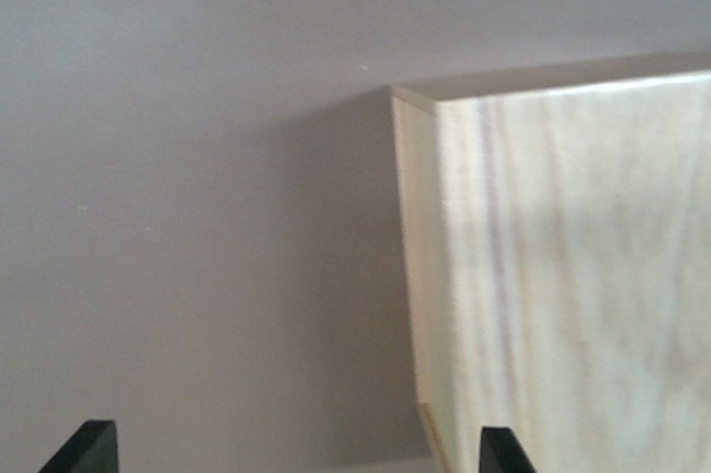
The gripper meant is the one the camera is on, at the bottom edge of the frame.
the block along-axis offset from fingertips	9 inches.
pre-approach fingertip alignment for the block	Right 8 inches and up 2 inches.
